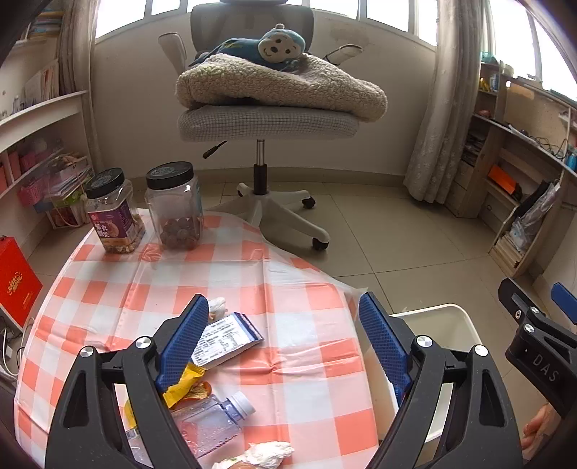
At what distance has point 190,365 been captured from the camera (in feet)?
0.74

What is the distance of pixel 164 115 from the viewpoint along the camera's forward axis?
0.96m

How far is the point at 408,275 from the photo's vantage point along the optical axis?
29.96 inches

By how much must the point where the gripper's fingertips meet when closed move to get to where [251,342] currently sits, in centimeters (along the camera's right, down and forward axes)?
(-4.2, 10.0, 13.7)

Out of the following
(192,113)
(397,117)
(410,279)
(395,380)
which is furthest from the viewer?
(397,117)

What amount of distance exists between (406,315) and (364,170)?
1.21m

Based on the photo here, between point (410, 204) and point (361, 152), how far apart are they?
448 mm

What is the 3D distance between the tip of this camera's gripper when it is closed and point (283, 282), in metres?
0.24

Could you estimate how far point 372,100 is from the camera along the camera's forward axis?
47.4cm

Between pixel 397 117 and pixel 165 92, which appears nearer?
pixel 165 92

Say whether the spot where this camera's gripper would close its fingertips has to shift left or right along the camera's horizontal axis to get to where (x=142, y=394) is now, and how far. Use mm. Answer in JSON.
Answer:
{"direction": "left", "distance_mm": 42}

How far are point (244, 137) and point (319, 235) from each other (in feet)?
1.51

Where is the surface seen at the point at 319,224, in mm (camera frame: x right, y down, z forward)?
(158, -62, 980)

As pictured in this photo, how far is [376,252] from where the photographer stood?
85.8 centimetres

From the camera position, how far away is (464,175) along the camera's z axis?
104.5 centimetres

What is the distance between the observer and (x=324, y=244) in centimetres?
82.3

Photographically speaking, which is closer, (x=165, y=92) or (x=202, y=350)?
(x=202, y=350)

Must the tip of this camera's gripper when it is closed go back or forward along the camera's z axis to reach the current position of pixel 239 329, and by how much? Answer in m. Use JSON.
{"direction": "forward", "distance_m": 0.150}

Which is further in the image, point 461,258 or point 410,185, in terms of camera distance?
point 410,185

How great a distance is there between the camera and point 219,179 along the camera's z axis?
1263 mm

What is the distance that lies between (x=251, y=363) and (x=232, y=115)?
44.9 centimetres

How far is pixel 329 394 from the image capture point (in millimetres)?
228

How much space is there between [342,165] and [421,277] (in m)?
0.85

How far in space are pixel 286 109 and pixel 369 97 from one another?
0.770ft

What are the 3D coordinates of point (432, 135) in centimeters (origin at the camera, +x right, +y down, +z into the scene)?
(84.0, -58.6, 94.6)

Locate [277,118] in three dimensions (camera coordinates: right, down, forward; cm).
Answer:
(-1.5, -25.7, 42.5)

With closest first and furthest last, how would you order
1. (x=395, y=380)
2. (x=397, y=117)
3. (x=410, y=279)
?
(x=395, y=380)
(x=410, y=279)
(x=397, y=117)
